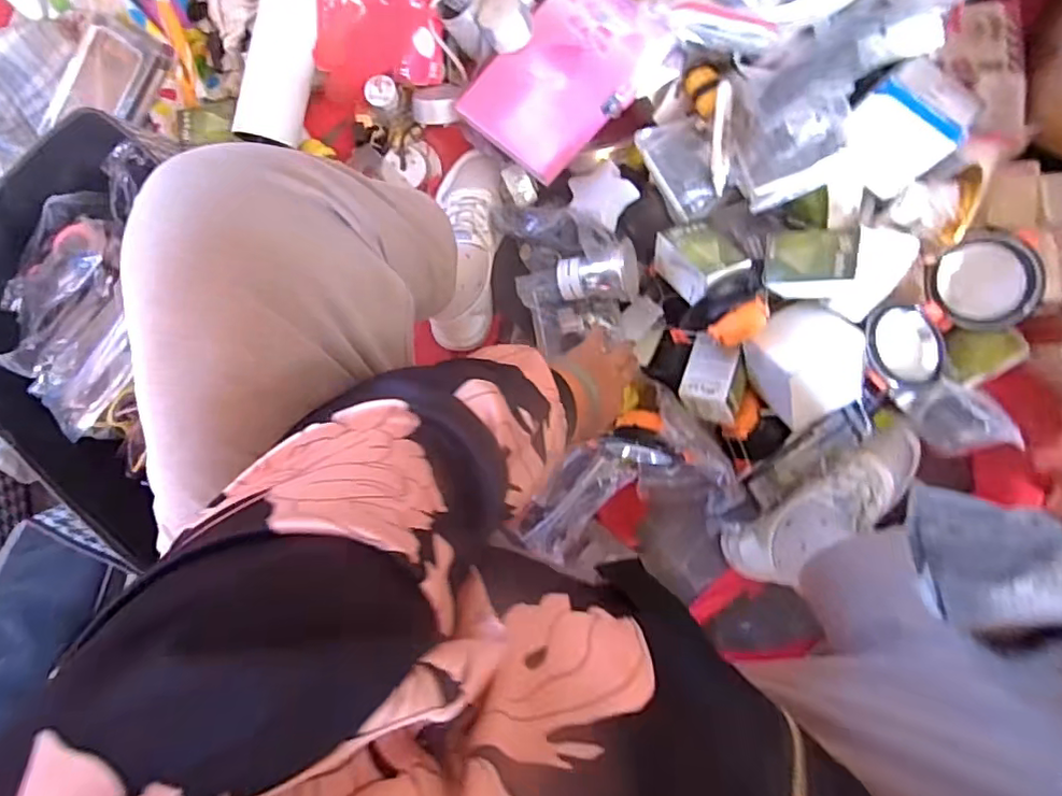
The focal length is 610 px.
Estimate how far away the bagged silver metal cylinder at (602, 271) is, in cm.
65.6
